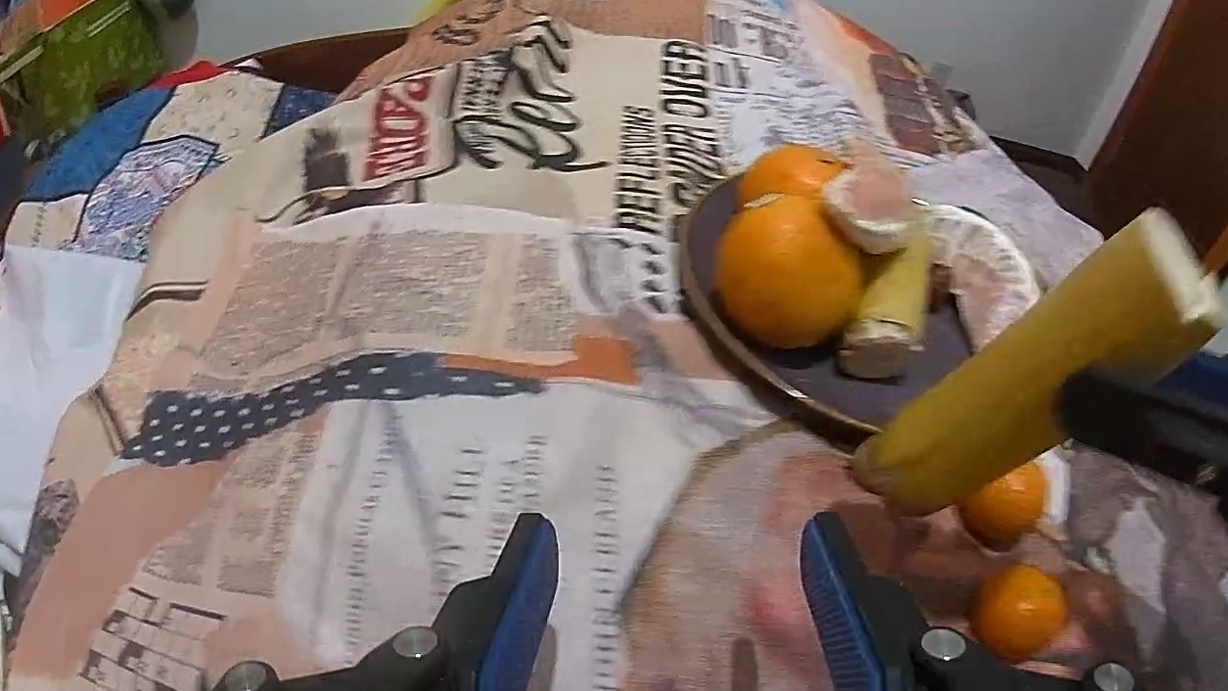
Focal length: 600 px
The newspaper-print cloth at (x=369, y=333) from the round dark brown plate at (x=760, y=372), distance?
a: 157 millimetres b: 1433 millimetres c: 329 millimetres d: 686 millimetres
a
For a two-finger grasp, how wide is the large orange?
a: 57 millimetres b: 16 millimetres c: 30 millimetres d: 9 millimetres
a
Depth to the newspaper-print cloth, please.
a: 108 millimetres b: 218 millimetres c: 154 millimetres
b
